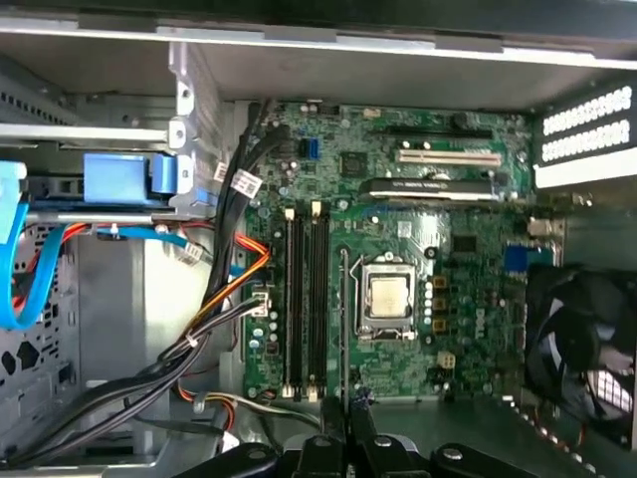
I'm wondering whether the cpu socket is less wide than 33 mm. (Y/N)
N
How far back from the lens is the cpu socket, in millimetres? Roughly is fine.
about 327 mm
What's the biggest dimension of the cpu socket, in millimetres? Roughly is fine.
about 65 mm
